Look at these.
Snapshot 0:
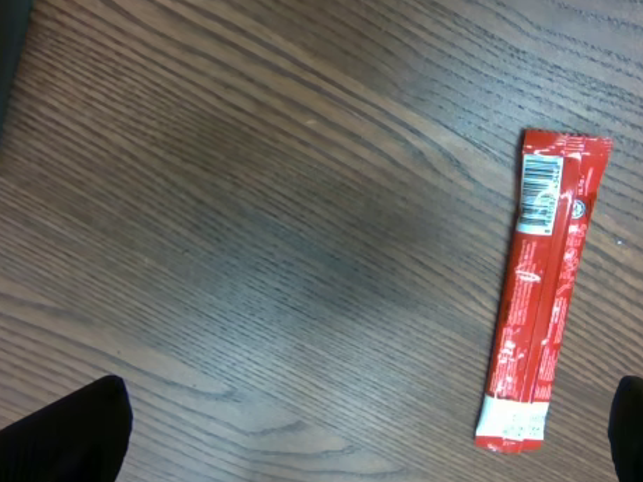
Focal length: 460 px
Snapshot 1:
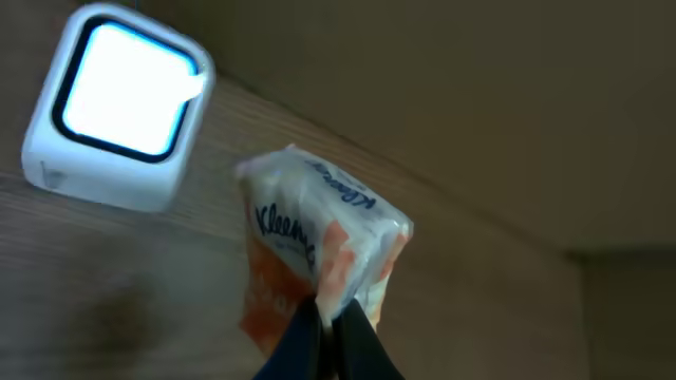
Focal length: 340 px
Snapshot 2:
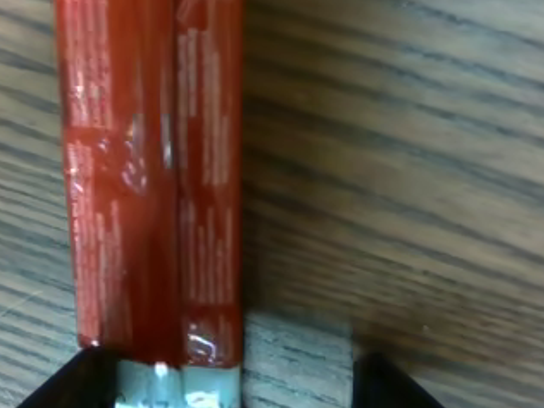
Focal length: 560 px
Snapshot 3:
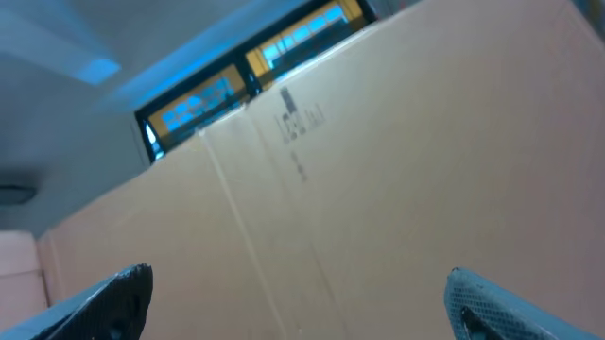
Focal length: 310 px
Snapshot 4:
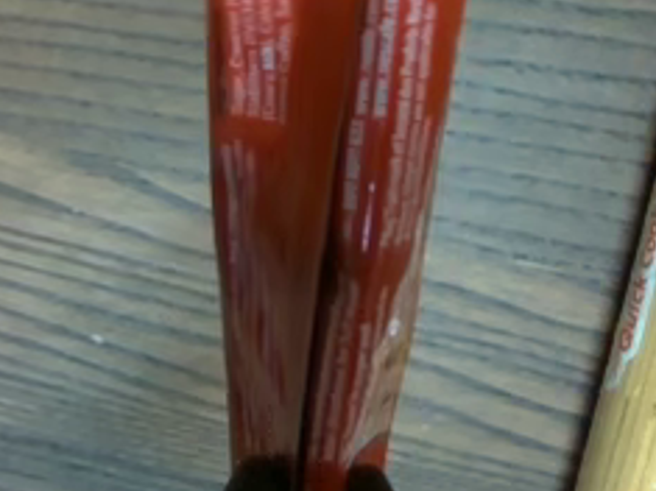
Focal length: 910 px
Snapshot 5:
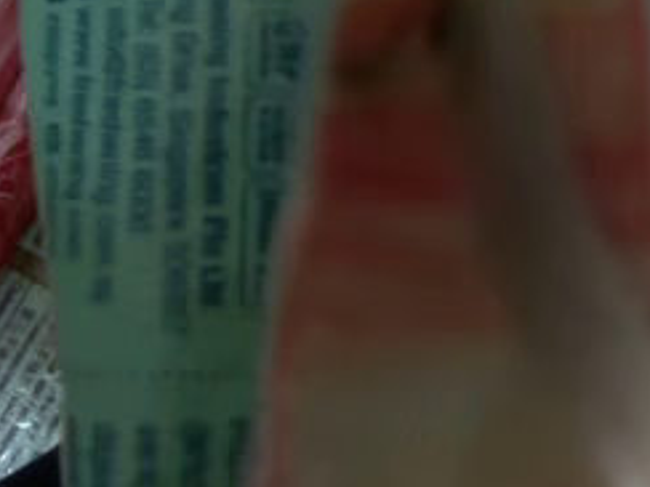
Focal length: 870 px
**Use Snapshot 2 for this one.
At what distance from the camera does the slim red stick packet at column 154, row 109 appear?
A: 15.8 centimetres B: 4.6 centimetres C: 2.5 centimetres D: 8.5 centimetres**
D

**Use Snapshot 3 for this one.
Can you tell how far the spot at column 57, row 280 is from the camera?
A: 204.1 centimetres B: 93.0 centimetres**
B

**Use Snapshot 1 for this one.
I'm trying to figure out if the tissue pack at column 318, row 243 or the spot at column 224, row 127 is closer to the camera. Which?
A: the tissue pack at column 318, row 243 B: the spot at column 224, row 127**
A

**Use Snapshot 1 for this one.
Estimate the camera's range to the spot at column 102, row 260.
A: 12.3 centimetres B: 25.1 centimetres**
B

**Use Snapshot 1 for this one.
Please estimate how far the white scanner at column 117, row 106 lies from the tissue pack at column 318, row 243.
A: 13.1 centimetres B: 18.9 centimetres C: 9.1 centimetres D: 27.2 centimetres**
B

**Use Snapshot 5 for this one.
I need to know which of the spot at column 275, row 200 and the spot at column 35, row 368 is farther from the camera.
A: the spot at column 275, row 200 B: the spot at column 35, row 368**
B

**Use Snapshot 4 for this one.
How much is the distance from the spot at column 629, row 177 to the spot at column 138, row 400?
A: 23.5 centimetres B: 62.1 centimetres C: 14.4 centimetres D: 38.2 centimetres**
C

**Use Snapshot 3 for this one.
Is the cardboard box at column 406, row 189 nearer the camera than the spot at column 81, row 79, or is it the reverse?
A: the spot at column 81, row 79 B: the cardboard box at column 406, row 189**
B

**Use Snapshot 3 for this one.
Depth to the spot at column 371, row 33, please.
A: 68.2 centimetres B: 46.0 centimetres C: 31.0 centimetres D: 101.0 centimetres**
A

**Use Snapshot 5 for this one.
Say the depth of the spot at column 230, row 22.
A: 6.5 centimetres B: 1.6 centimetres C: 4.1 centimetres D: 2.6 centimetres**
A

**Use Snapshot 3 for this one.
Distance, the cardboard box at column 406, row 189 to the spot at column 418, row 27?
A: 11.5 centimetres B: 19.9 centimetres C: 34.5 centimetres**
C

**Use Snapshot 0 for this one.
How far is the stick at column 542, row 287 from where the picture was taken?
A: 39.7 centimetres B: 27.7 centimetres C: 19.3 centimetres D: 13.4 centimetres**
C

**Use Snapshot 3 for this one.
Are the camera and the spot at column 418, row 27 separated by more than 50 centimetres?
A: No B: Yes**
B

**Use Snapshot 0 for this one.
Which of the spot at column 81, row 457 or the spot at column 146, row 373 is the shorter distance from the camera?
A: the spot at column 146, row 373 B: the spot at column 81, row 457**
B

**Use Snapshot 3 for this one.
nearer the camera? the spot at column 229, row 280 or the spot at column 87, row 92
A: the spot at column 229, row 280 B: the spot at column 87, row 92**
A

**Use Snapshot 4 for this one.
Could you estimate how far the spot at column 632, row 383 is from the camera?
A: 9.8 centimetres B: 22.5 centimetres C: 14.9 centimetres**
B

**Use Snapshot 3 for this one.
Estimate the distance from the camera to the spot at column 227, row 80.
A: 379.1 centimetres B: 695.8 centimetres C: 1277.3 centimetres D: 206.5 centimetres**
D

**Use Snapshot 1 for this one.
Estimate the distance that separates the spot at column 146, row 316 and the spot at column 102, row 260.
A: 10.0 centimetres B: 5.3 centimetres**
B

